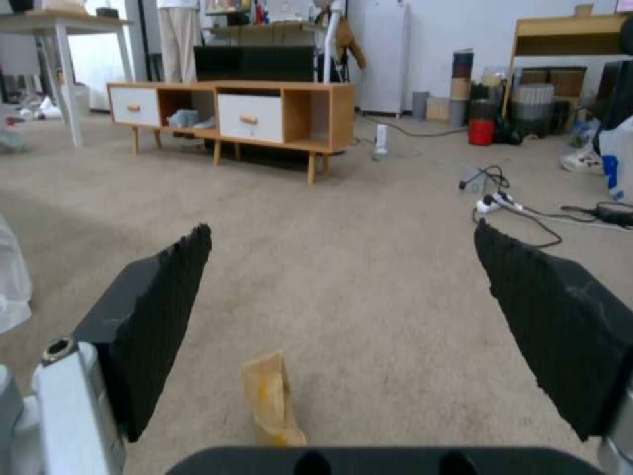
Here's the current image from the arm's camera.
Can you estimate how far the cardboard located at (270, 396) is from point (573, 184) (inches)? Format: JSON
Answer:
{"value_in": 79.5}
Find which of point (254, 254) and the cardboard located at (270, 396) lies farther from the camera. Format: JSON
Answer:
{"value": "point (254, 254)"}
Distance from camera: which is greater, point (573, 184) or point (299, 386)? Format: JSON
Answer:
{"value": "point (573, 184)"}
